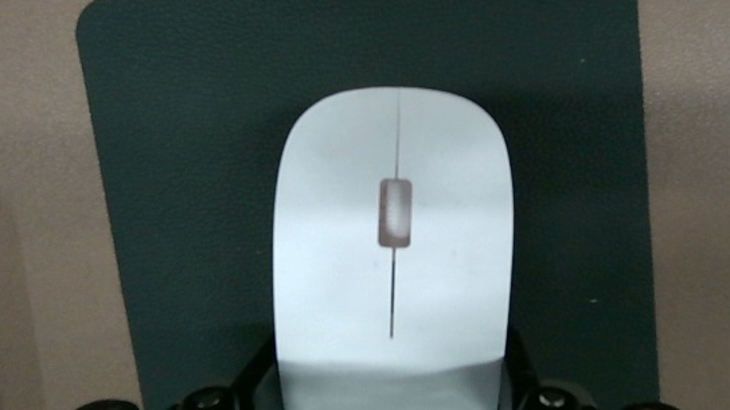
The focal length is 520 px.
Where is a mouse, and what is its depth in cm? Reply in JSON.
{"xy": [394, 196], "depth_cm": 13.3}
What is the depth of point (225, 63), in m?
0.15
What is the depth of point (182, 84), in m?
0.15
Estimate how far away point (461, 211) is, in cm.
13.4
